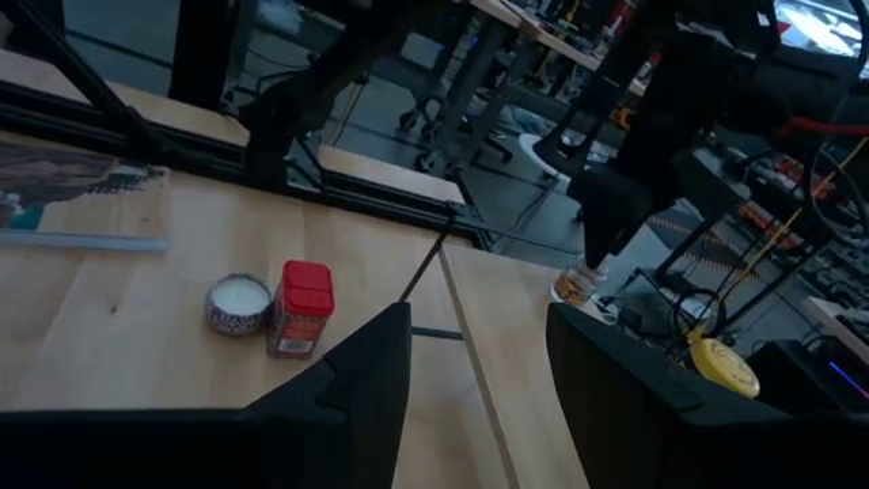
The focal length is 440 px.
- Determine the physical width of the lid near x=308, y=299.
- Best guess: 0.044 metres.
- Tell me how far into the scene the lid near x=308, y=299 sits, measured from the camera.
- Roughly 0.413 metres from the viewpoint.
